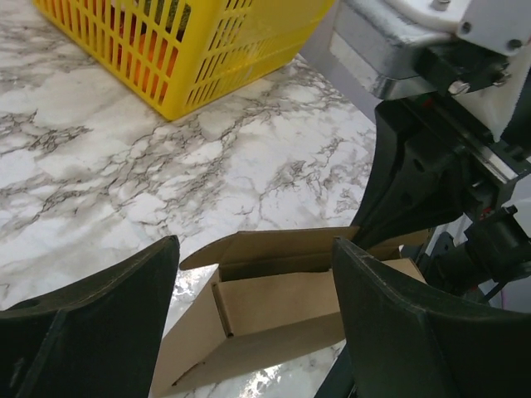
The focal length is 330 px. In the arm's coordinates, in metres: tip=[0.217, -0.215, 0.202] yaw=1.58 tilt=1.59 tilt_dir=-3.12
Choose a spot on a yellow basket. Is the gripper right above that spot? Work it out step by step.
Yellow basket: pixel (211, 46)
Where the gripper would land: (228, 277)
Error right in the picture ≈ -0.038 m
Error up in the picture ≈ 0.279 m
Picture right, in the arm's axes = (cos(yaw), sin(yaw)) = (cos(1.58), sin(1.58)) = (-0.009, 1.000)
Picture up, in the arm's axes = (-sin(yaw), cos(yaw)) = (-1.000, -0.009)
Move = error right * picture right + error up * picture up = -0.038 * (-0.009, 1.000) + 0.279 * (-1.000, -0.009) = (-0.279, -0.041) m
Goal = tip + move = (0.217, -0.215) + (-0.279, -0.041) = (-0.062, -0.256) m
Length of the move = sqrt((-0.279)^2 + (-0.041)^2) = 0.282 m
Lined up (within 0.02 m)? 0.282 >= 0.02, so no
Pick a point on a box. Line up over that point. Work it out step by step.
Box: pixel (266, 310)
Where the gripper would land: (228, 277)
Error right in the picture ≈ 0.025 m
Error up in the picture ≈ -0.011 m
Picture right, in the arm's axes = (cos(yaw), sin(yaw)) = (cos(1.58), sin(1.58)) = (-0.009, 1.000)
Picture up, in the arm's axes = (-sin(yaw), cos(yaw)) = (-1.000, -0.009)
Move = error right * picture right + error up * picture up = 0.025 * (-0.009, 1.000) + (-0.011) * (-1.000, -0.009) = (0.011, 0.025) m
Goal = tip + move = (0.217, -0.215) + (0.011, 0.025) = (0.228, -0.190) m
Length of the move = sqrt(0.011^2 + 0.025^2) = 0.027 m
Lined up before moving (within 0.02 m)? 0.027 >= 0.02, so no
